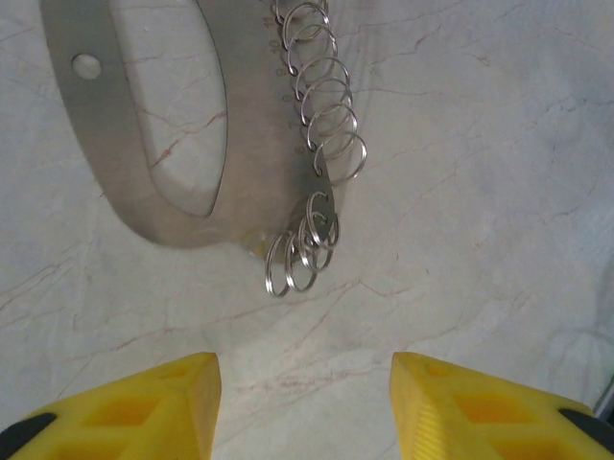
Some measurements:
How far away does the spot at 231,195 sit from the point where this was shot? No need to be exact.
0.13m
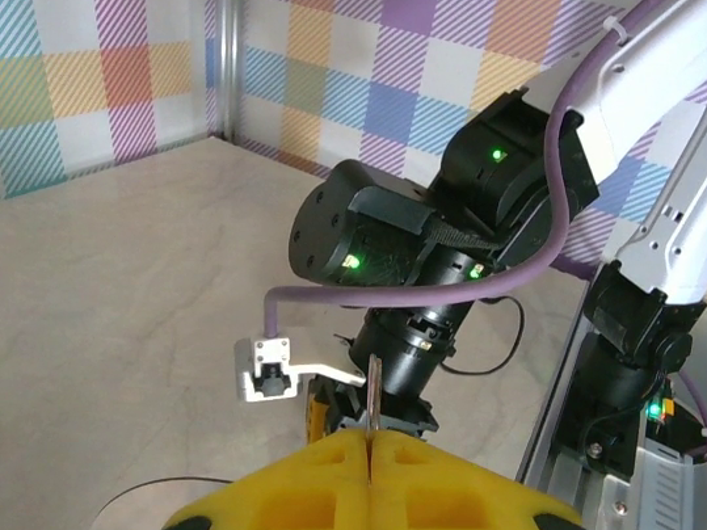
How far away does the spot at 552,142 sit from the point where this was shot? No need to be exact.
0.27m
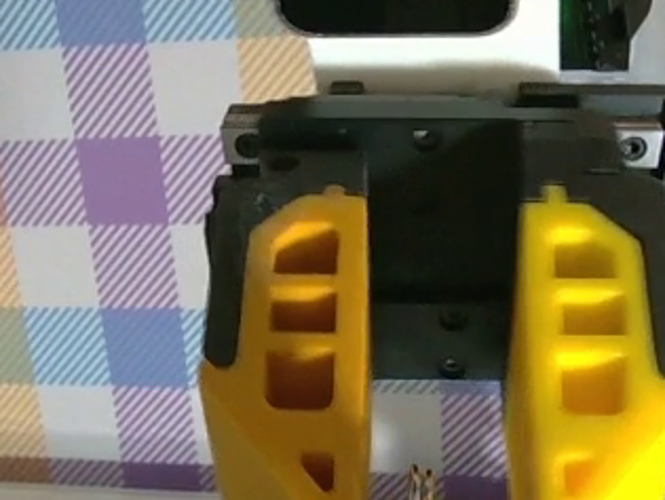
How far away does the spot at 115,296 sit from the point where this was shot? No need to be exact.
0.87m
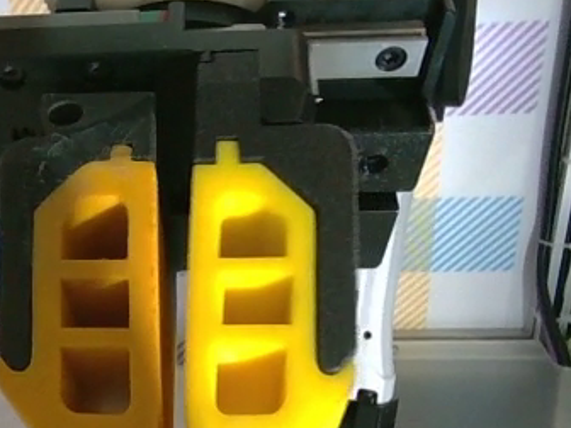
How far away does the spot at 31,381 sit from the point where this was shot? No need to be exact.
0.09m
